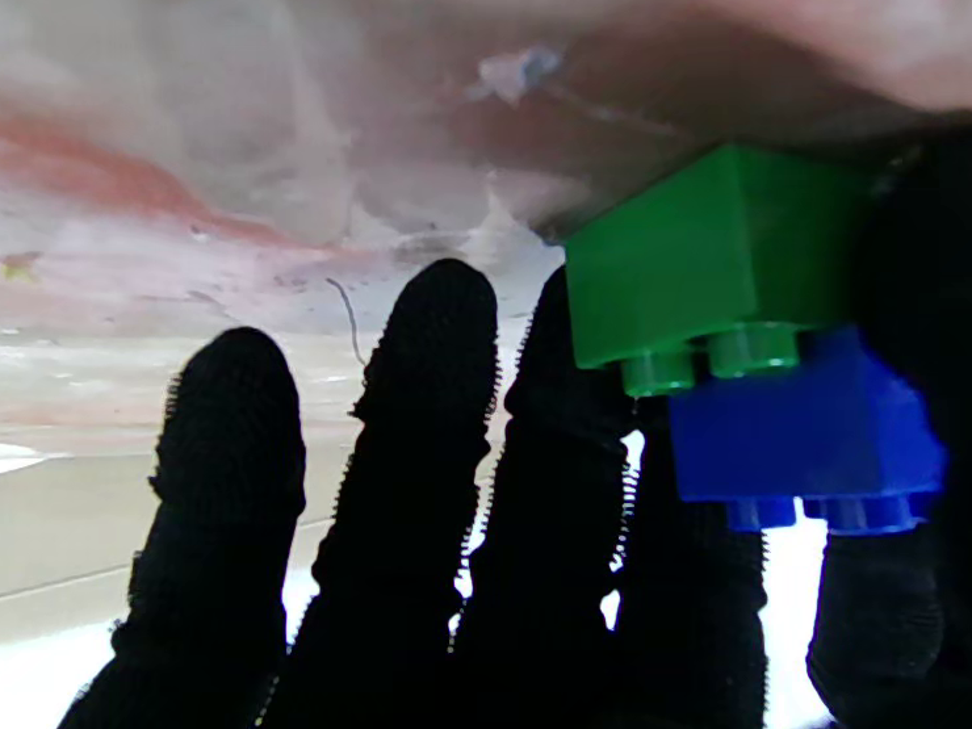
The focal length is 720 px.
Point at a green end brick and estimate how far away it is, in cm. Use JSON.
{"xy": [708, 265], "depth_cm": 7.7}
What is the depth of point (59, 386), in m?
0.18
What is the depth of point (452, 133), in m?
0.07
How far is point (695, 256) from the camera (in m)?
0.08
